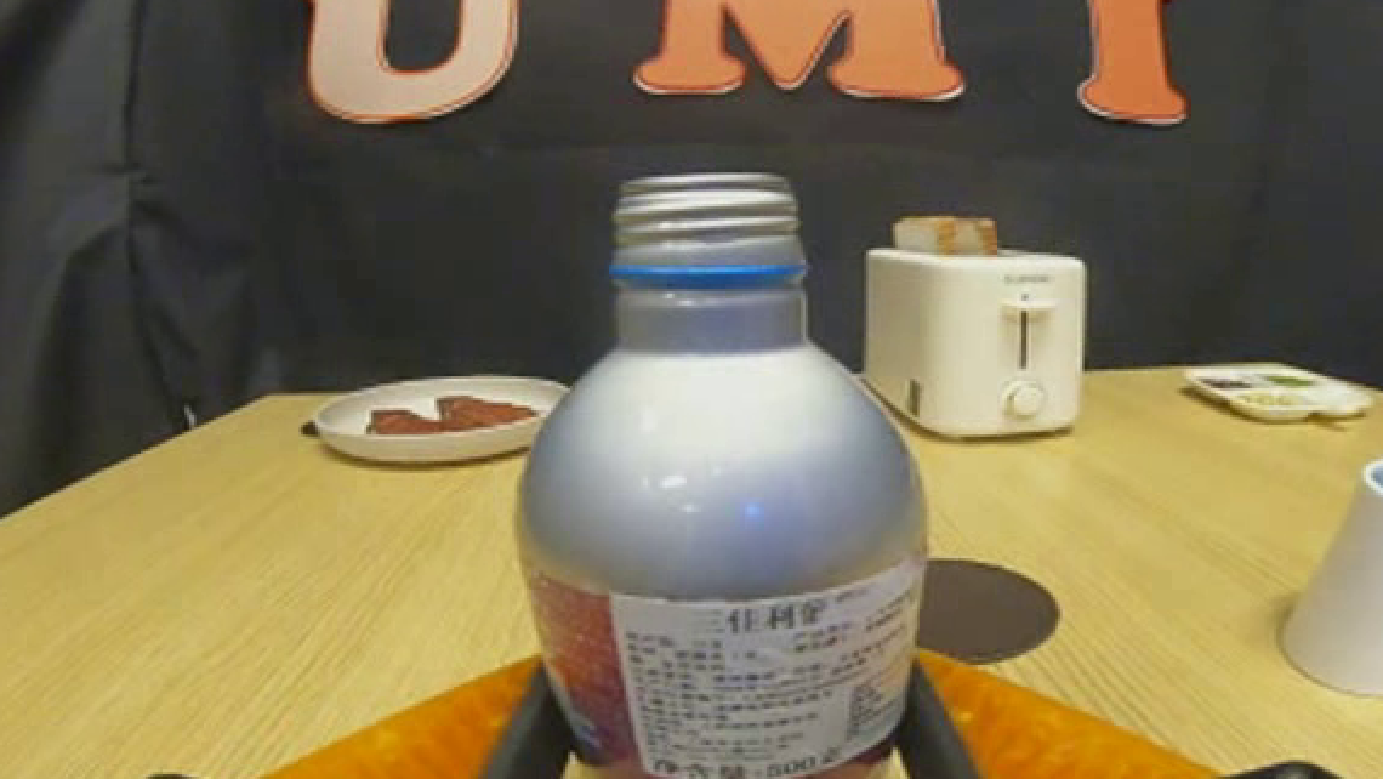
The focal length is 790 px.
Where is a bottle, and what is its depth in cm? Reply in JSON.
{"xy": [724, 552], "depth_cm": 9.4}
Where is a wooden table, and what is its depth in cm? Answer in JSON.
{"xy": [151, 646], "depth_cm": 23.3}
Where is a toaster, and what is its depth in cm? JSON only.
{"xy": [971, 338], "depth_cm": 46.5}
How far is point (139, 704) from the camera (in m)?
0.197
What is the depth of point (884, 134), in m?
0.731
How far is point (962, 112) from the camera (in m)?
0.714
